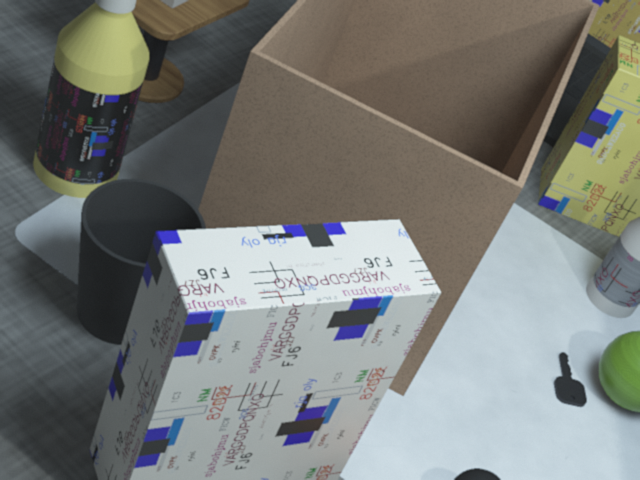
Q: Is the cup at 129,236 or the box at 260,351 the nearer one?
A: box
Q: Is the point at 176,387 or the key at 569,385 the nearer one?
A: point at 176,387
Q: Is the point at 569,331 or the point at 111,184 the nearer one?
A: point at 111,184
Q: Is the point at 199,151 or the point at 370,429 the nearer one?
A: point at 370,429
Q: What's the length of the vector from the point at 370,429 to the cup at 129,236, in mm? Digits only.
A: 228
